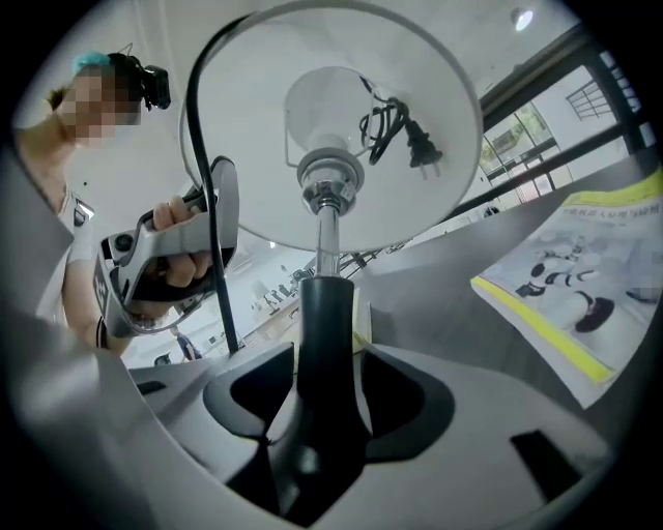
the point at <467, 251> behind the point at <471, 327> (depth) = 12.6cm
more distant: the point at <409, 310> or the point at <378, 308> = The point at <378, 308>
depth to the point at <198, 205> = 9.0cm
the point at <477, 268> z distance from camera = 19.6cm
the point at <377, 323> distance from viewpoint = 27.3cm
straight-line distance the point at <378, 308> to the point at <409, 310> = 8.4cm
